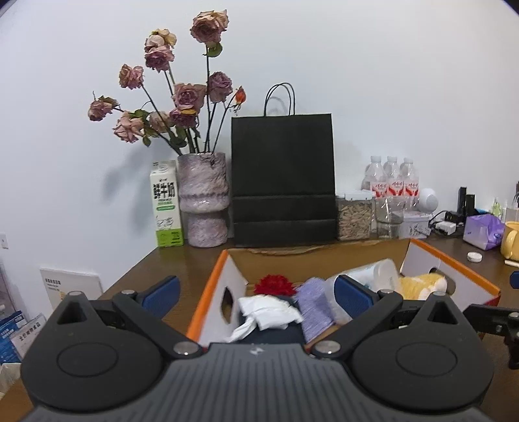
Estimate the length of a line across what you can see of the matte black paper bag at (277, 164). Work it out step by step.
True size ≈ 25.3 cm
Edges: (231, 166), (333, 162)
Size in the image = √((333 - 231)² + (166 - 162)²) = 102 px
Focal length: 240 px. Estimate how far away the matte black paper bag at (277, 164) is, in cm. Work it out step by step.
Depth = focal length × true size / size in the image = 240 × 25.3 / 102 = 59.5 cm
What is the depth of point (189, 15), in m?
0.586
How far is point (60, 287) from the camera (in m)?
0.808
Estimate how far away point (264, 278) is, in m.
0.360
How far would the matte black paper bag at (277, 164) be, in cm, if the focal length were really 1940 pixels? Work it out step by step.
Depth = focal length × true size / size in the image = 1940 × 25.3 / 102 = 481.2 cm
